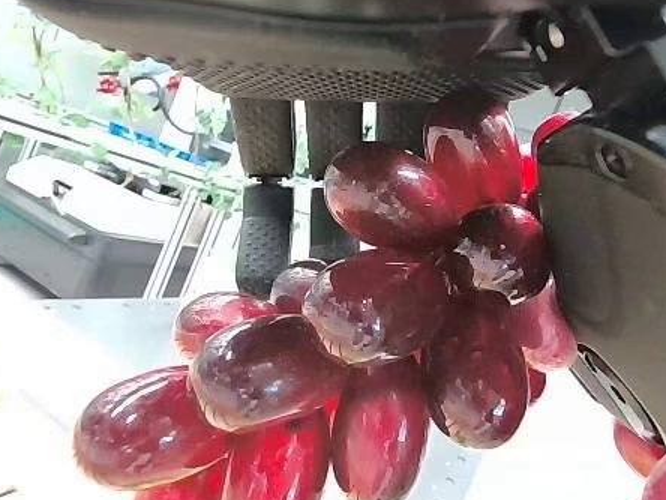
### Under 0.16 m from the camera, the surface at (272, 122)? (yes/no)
Yes.

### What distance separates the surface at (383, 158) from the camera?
Around 0.086 m.

